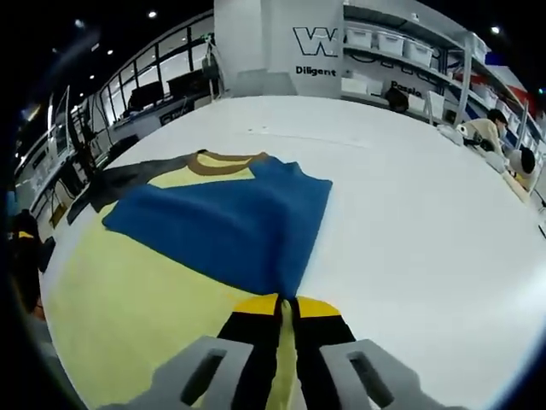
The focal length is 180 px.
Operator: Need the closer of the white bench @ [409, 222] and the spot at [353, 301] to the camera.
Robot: spot at [353, 301]
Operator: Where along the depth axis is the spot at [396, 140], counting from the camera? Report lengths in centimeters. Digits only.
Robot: 35.2
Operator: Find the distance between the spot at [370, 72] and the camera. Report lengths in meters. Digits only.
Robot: 1.564
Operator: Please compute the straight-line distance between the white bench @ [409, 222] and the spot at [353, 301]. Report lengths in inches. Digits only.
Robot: 4.7
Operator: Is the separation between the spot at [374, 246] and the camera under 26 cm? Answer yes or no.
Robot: Yes
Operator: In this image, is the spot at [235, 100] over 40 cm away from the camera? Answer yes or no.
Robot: Yes
